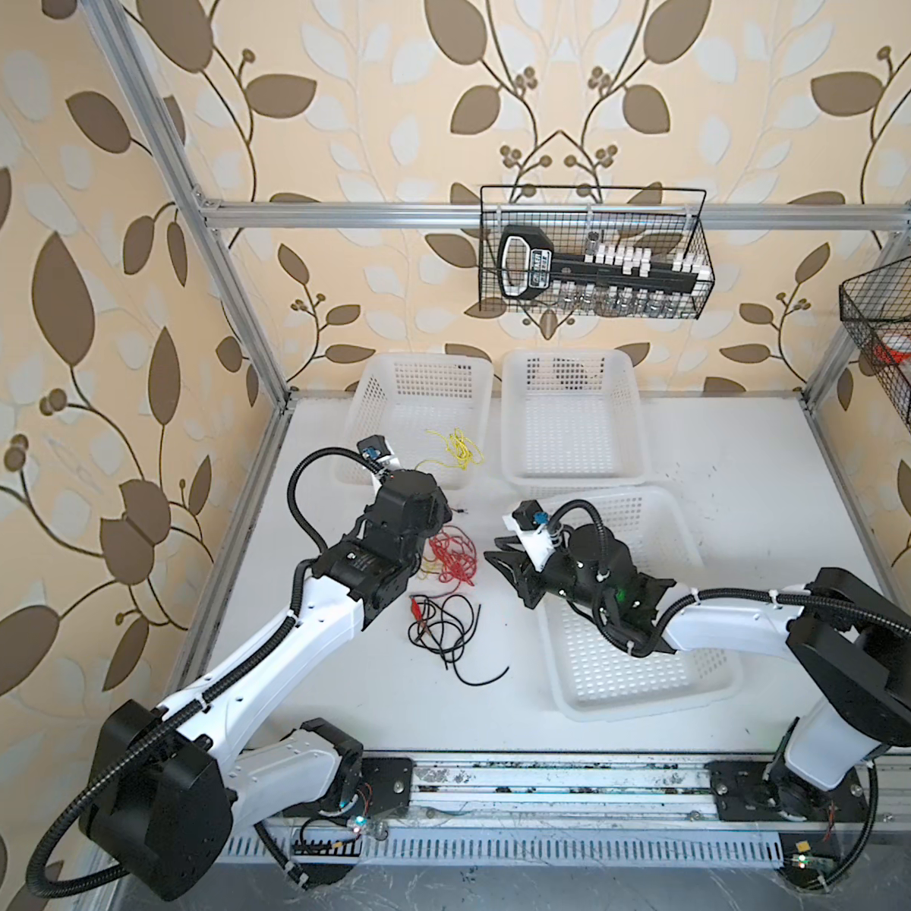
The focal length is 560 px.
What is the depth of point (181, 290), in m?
0.92
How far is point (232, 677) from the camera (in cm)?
45.6
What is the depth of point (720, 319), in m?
1.11
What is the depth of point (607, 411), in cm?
118.1
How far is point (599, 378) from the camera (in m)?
1.20
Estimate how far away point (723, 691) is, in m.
0.75
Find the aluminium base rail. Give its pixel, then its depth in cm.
(415, 807), 74.0 cm
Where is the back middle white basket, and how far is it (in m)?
(571, 420), 1.184 m
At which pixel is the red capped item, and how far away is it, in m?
(895, 349), 0.818 m
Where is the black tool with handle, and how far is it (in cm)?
(529, 267), 85.6 cm
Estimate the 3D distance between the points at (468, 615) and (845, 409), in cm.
88.2
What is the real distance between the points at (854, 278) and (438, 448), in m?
0.68
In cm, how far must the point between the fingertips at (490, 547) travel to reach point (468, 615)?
13.7
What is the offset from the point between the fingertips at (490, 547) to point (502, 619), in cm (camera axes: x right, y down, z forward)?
1.6, 12.8, 8.0
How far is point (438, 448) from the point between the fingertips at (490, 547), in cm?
16.6
